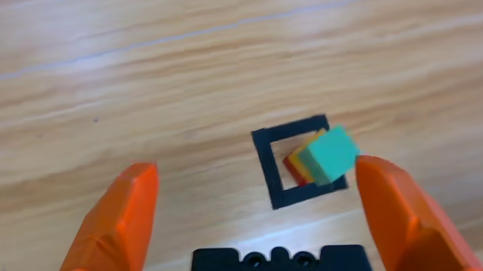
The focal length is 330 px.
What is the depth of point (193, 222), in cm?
40.6
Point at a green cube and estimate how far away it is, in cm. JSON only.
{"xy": [331, 155], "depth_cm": 32.7}
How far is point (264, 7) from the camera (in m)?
0.469
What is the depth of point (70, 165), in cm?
41.2
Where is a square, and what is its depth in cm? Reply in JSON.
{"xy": [282, 197], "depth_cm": 41.8}
